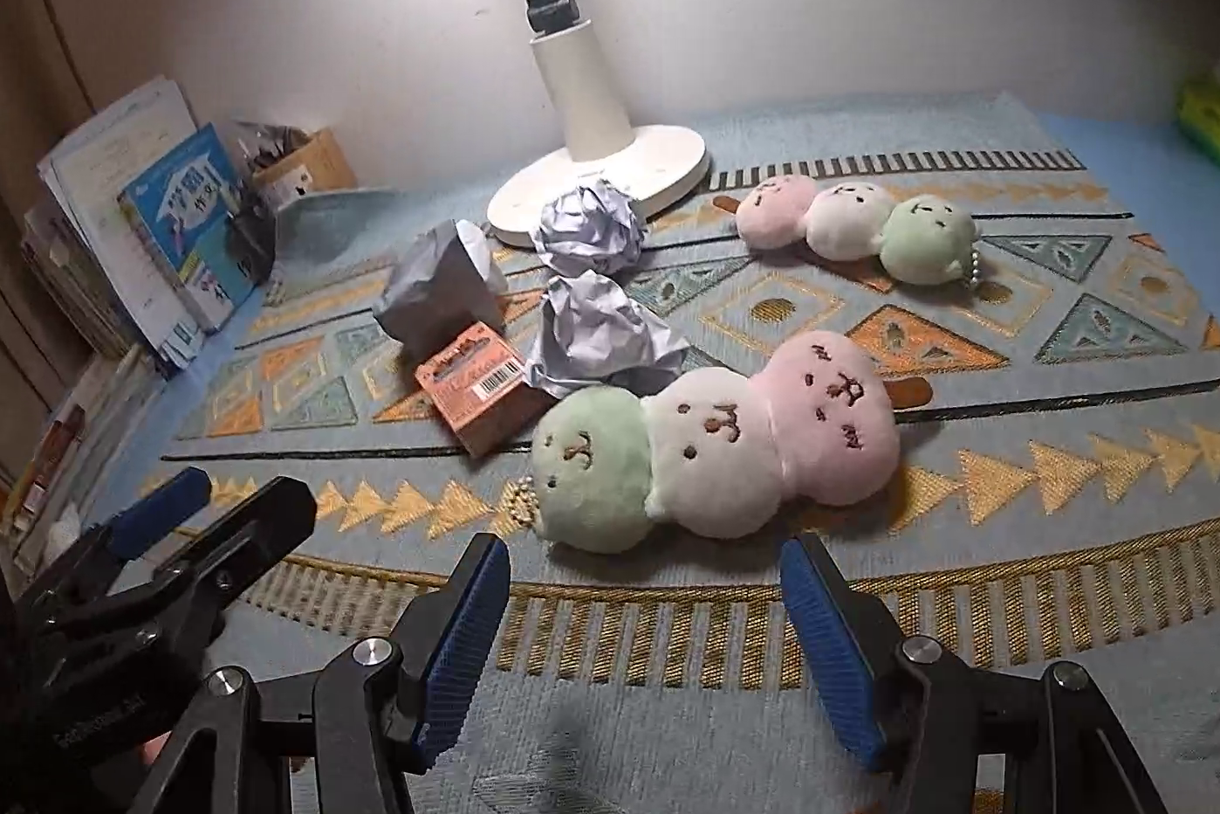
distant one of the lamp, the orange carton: the lamp
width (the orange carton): 40 mm
